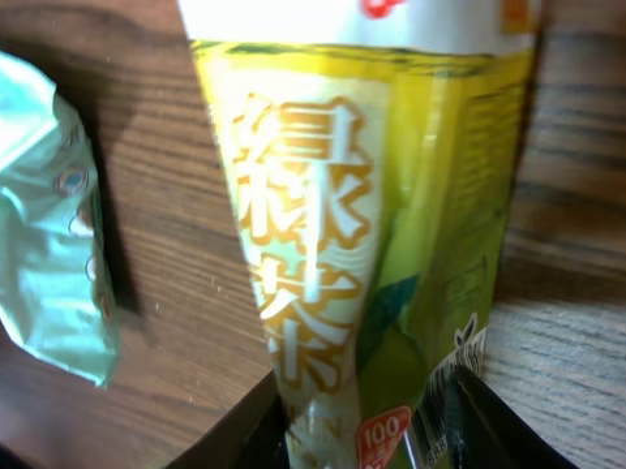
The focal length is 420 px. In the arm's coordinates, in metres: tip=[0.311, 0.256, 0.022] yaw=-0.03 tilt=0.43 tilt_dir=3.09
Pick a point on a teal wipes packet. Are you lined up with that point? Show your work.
Teal wipes packet: at (25, 156)
Spot straight below the gripper: (414, 316)
Offset right in the picture ≈ -0.116 m
Offset up in the picture ≈ 0.040 m
Picture right, in the arm's axes = (cos(yaw), sin(yaw)) = (cos(-0.03), sin(-0.03)) = (1.000, -0.030)
Picture up, in the arm's axes = (-sin(yaw), cos(yaw)) = (0.030, 1.000)
Move = offset right * picture right + offset up * picture up = -0.116 * (1.000, -0.030) + 0.040 * (0.030, 1.000) = (-0.115, 0.043) m
New position = tip + move = (0.311, 0.256) + (-0.115, 0.043) = (0.196, 0.299) m
Length of the move = sqrt((-0.115)^2 + 0.043^2) = 0.123 m
Lined up (within 0.02 m)? 0.123 >= 0.02, so no
